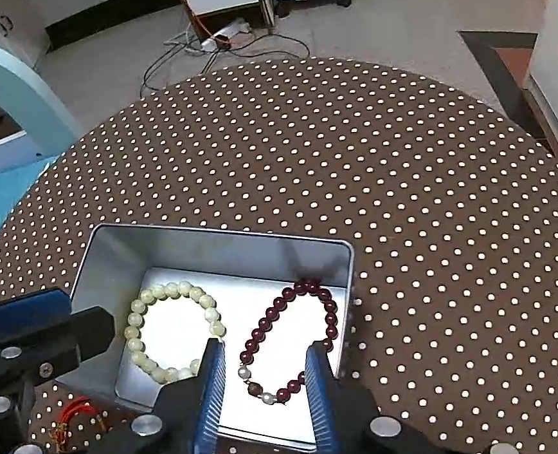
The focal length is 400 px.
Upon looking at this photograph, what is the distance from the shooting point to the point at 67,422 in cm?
21.6

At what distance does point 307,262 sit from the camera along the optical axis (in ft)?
0.687

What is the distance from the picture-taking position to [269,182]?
0.279m

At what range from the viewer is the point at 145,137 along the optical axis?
12.84 inches

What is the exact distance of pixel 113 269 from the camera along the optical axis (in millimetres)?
223

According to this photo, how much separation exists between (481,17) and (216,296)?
70.59 inches

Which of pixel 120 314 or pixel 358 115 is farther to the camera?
pixel 358 115

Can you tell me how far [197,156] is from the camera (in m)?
0.303

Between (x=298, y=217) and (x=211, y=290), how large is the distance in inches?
2.89

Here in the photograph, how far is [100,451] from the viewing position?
0.221 feet

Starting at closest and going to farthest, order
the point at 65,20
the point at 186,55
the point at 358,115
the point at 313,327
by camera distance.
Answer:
1. the point at 313,327
2. the point at 358,115
3. the point at 186,55
4. the point at 65,20

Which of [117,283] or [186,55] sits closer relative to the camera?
[117,283]

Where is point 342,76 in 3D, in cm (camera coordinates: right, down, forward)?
(5.4, -12.8, 31.8)

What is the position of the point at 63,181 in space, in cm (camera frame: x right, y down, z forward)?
(-19.6, -4.4, 32.3)

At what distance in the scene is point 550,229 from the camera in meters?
0.225

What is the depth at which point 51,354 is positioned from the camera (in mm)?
105

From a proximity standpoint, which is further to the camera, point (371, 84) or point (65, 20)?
point (65, 20)

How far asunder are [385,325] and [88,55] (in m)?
2.089

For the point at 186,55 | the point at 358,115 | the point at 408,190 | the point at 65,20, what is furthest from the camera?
the point at 65,20

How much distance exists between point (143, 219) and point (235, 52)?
54.75 inches

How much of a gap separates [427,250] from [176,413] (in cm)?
19.3

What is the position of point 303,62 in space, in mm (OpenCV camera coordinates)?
(22, -148, 335)

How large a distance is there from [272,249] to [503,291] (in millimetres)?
144
